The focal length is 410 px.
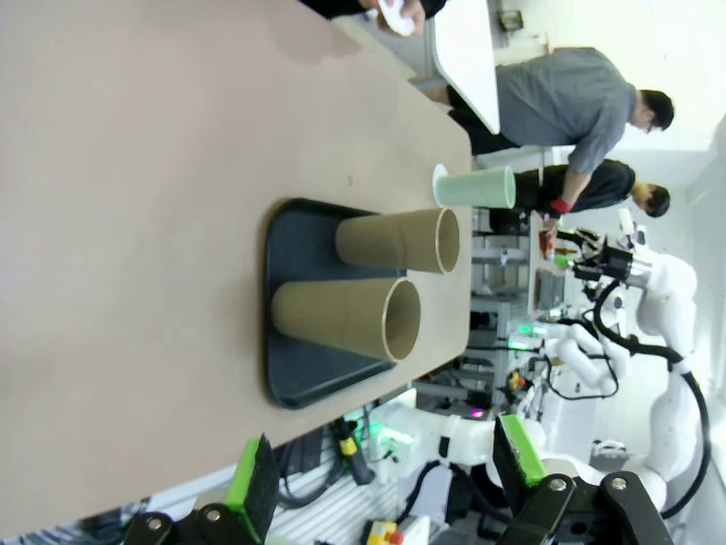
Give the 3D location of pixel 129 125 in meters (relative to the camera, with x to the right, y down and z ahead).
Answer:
(-0.209, -0.137, 0.309)

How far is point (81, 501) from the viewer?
0.265m

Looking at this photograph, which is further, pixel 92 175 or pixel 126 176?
pixel 126 176

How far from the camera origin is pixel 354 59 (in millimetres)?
594

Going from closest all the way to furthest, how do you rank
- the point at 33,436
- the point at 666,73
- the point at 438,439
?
1. the point at 33,436
2. the point at 438,439
3. the point at 666,73

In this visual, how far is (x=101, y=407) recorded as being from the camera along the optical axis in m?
0.296

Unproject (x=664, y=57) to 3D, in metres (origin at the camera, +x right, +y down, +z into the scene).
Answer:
(2.544, -1.880, 2.445)

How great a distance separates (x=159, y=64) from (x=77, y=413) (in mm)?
326

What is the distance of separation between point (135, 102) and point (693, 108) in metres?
3.887

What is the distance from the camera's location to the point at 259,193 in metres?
0.452

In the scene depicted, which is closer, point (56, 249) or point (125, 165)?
point (56, 249)

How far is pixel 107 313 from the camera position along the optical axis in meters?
0.304

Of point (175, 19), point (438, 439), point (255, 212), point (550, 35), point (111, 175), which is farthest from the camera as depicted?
point (550, 35)

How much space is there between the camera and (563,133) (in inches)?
58.99

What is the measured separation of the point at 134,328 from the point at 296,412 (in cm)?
25.6

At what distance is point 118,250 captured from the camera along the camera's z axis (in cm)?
31.2

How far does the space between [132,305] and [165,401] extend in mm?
99

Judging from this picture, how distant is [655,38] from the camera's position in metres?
2.421

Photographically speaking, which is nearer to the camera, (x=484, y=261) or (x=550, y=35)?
(x=484, y=261)

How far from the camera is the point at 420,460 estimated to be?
92.9 centimetres

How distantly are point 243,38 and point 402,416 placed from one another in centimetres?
87.7

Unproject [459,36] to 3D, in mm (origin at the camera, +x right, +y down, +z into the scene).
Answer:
(278, -702, 1032)

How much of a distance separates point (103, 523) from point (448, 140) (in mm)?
996
